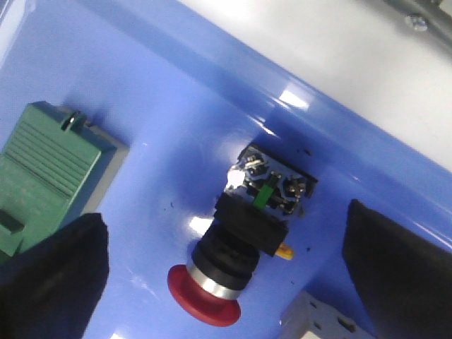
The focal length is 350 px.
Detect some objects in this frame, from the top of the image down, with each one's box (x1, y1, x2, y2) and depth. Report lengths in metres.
1. green plastic box: [0, 102, 117, 261], 0.172 m
2. gray metal part: [186, 261, 242, 300], 0.151 m
3. gray plastic part: [278, 291, 374, 339], 0.152 m

